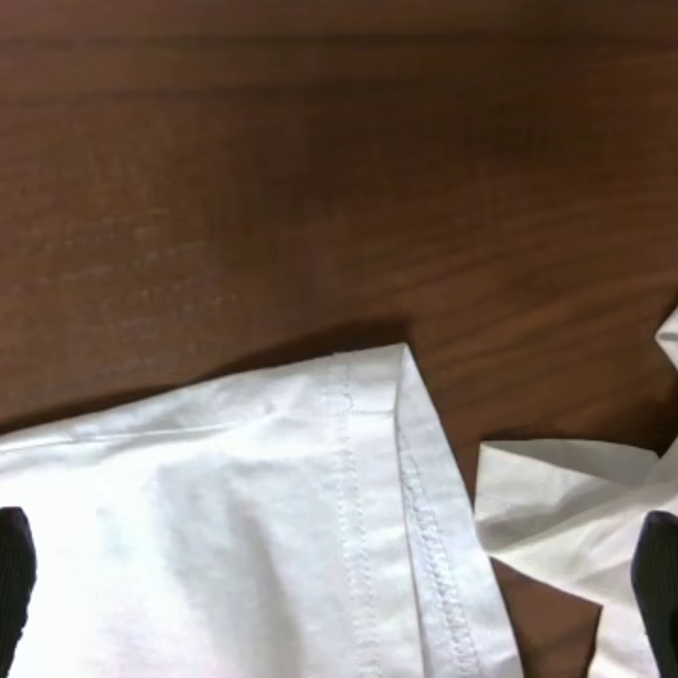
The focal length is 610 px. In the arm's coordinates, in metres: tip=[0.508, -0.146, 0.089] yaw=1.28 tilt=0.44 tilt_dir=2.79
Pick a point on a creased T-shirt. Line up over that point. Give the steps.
Creased T-shirt: pixel (247, 507)
Going straight down, the gripper lands at: (323, 453)
Gap right in the picture ~ -0.023 m
Gap up in the picture ~ -0.017 m
Picture right, in the arm's axes = (cos(yaw), sin(yaw)) = (cos(1.28), sin(1.28)) = (0.287, 0.958)
Picture up, in the arm's axes = (-sin(yaw), cos(yaw)) = (-0.958, 0.287)
Move = gap right * picture right + gap up * picture up = -0.023 * (0.287, 0.958) + (-0.017) * (-0.958, 0.287) = (0.010, -0.027) m
New position = tip + move = (0.508, -0.146) + (0.010, -0.027) = (0.518, -0.173) m
Distance to move = sqrt(0.010**2 + (-0.027)**2) = 0.029 m
Lined up before the move (within 0.02 m)? 0.029 >= 0.02, so no
